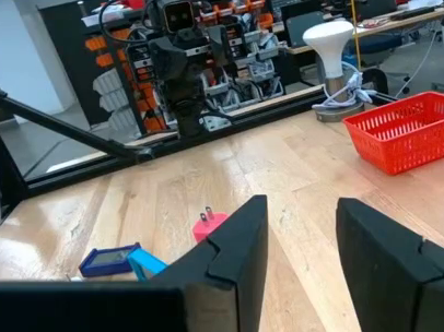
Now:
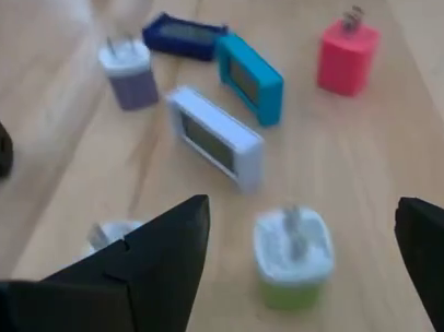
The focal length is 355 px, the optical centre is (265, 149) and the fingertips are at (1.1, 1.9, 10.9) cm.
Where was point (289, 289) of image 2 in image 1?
out of view
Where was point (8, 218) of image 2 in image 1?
out of view
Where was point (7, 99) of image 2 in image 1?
out of view
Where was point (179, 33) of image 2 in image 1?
[106, 260]
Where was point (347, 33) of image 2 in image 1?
[206, 222]
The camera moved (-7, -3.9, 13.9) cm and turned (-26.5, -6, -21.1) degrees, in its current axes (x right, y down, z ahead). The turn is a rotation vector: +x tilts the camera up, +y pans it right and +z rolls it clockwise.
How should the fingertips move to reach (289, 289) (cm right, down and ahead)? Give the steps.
Match in image 1: out of view, so can't triangulate
Estimated depth ≈ 13.9 cm
Right of the camera = (x - centre x) · depth / focal length = (289 - 265) · 13.9 / 355 = 0.9 cm
Down from the camera = (y - centre y) · depth / focal length = (289 - 149) · 13.9 / 355 = 5.5 cm
Offset = (right, down, depth) - fingertips = (0.9, 5.5, 13.9) - (1.1, 1.9, 10.9) = (-0.2, 3.6, 3.0) cm
Would the fingertips close on that exact spot? no
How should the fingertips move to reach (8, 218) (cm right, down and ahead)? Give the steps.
Match in image 1: out of view, so can't triangulate
Estimated depth ≈ 18.4 cm
Right of the camera ≈ -13.5 cm
Down from the camera ≈ 3.6 cm
Offset = (right, down, depth) - fingertips = (-13.5, 3.6, 18.4) - (1.1, 1.9, 10.9) = (-14.6, 1.7, 7.5) cm
Would the fingertips close on that exact spot? no
